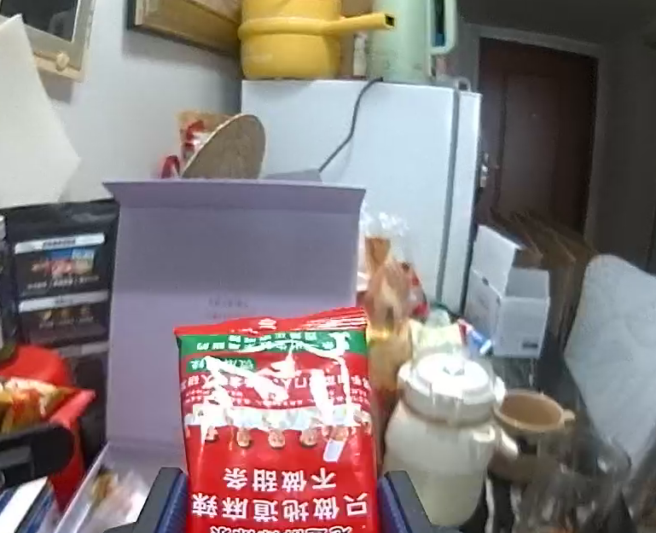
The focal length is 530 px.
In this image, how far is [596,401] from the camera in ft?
2.365

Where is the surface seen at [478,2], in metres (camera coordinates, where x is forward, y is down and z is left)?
(2.999, -1.728, -0.986)

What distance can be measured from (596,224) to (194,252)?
373.6 centimetres

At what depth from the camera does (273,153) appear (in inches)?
44.01

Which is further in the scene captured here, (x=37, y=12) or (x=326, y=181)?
(x=326, y=181)

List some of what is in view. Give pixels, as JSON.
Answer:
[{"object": "green top band", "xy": [293, 343]}]

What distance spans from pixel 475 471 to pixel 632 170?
3.321 meters

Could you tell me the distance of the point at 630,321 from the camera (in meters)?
0.732

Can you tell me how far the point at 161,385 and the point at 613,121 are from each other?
3.761 meters

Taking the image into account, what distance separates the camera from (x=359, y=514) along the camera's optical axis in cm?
10.9

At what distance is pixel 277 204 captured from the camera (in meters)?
0.466

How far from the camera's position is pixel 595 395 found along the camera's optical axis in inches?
29.12

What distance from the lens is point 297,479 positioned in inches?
4.50

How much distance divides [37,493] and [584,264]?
41.73 inches

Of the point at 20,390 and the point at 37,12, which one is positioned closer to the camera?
the point at 20,390

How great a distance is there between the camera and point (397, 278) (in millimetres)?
452

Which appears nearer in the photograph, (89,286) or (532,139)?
(89,286)

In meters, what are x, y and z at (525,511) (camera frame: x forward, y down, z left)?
(0.411, 0.212, -0.182)
